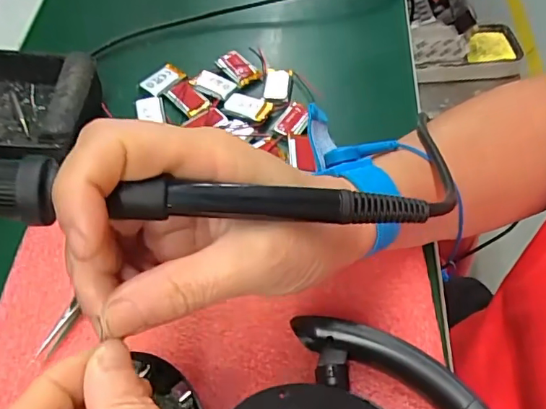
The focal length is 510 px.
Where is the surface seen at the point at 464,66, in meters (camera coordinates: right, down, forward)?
(0.225, -0.162, 0.599)

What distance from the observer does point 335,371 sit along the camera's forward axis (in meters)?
0.229

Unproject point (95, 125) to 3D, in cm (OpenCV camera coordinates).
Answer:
(-5.5, -2.4, 16.3)

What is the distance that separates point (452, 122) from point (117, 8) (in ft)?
3.322

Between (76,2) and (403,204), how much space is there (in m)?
1.147

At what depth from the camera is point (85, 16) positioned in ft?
3.857

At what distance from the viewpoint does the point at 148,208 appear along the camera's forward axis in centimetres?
17.4

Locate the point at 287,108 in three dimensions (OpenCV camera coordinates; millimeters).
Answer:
(11, -66, 356)

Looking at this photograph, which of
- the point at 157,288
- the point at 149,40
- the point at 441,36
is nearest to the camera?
the point at 157,288

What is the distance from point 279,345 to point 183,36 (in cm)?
27.9

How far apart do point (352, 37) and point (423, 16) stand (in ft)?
0.586

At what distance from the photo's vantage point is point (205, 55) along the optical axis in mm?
430

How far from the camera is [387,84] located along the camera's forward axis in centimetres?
42.8

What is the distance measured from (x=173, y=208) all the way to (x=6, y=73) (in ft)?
0.855

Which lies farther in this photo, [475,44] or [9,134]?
[475,44]

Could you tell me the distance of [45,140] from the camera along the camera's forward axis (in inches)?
12.15

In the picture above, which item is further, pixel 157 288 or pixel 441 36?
pixel 441 36

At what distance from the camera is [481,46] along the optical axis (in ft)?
2.010

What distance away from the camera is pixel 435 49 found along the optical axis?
0.581 metres

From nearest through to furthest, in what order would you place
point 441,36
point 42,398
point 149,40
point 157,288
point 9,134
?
1. point 42,398
2. point 157,288
3. point 9,134
4. point 149,40
5. point 441,36

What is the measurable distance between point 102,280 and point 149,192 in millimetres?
35

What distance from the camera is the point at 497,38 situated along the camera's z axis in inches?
24.62

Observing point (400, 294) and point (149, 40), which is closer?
point (400, 294)
